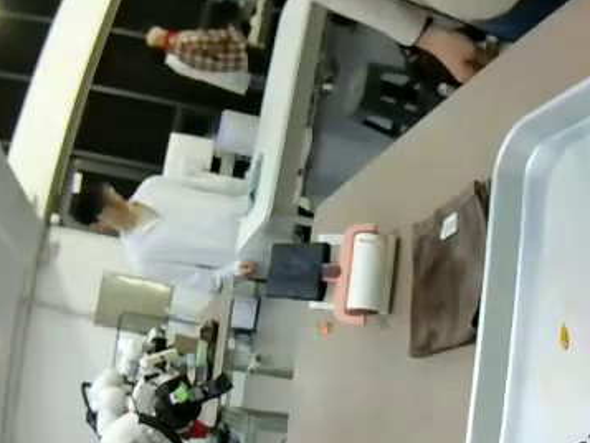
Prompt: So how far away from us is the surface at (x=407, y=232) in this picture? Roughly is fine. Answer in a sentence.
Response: Seen from the camera, the surface at (x=407, y=232) lies at a depth of 78 centimeters.

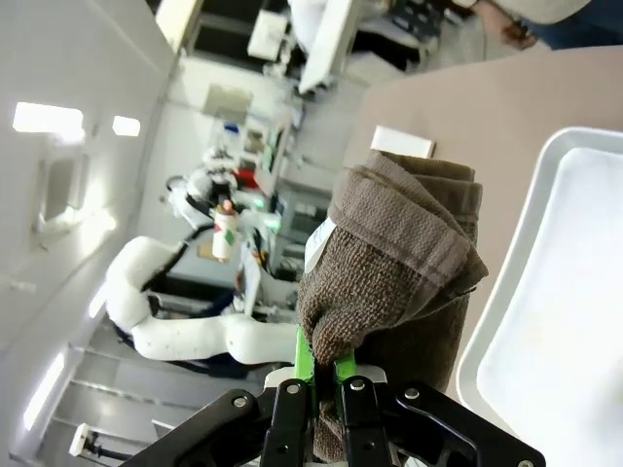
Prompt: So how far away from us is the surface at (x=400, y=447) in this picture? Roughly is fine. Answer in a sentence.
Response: Seen from the camera, the surface at (x=400, y=447) lies at a depth of 9 centimeters.

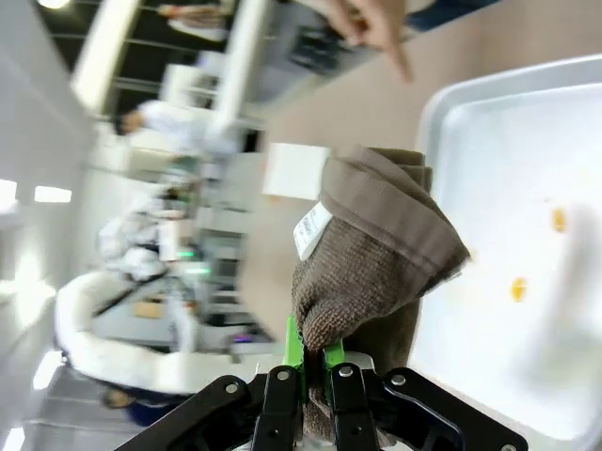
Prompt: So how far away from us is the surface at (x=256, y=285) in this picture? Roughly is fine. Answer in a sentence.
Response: Seen from the camera, the surface at (x=256, y=285) lies at a depth of 96 centimeters.

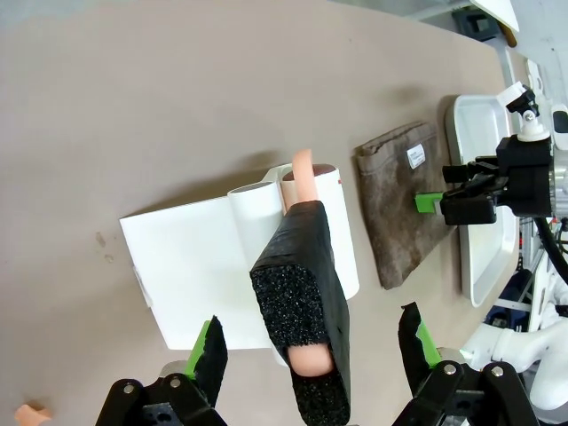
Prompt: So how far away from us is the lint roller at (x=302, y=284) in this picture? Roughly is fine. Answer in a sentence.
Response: Seen from the camera, the lint roller at (x=302, y=284) lies at a depth of 10 centimeters.

